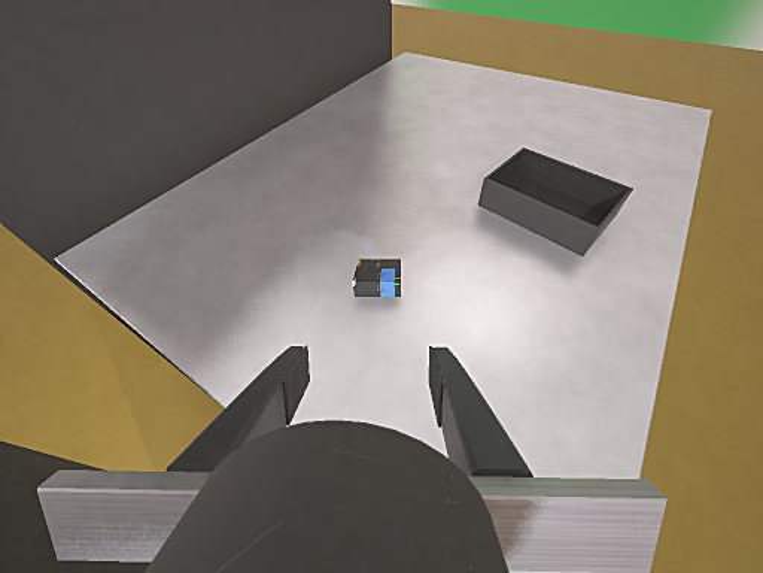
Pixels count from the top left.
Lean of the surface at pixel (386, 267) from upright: 66°
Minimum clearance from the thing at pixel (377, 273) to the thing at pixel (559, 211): 0.180 m
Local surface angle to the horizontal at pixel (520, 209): 90°
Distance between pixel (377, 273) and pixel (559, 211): 0.273 m
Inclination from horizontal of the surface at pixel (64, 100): 90°
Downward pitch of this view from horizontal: 52°
